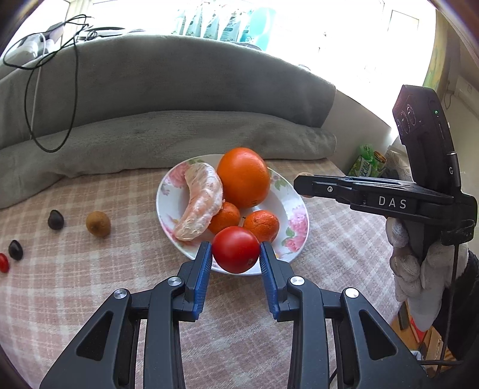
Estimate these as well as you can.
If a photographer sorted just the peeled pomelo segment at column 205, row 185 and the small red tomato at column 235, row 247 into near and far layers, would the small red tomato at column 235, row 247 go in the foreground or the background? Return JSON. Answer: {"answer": "the foreground"}
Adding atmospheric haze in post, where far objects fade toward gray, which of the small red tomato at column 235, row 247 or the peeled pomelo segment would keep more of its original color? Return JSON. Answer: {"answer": "the small red tomato"}
